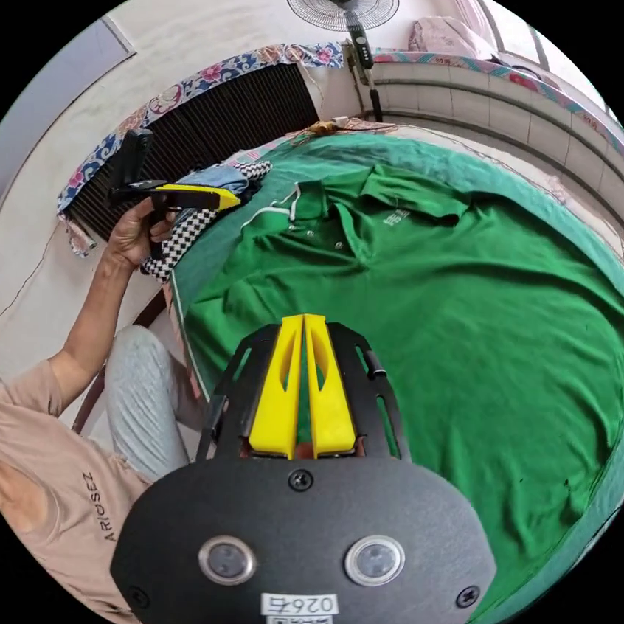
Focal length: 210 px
<question>depth from camera for the spot at <250, 310>
A: 0.19 m
B: 0.32 m</question>
<answer>B</answer>
<question>distance the spot at <223, 257> and the spot at <250, 310>
A: 0.11 m
B: 0.21 m</question>
<answer>B</answer>
<question>How far apart, point to point, are the spot at <408, 167> and the spot at <445, 400>?
A: 0.52 m
B: 0.32 m</question>
<answer>A</answer>
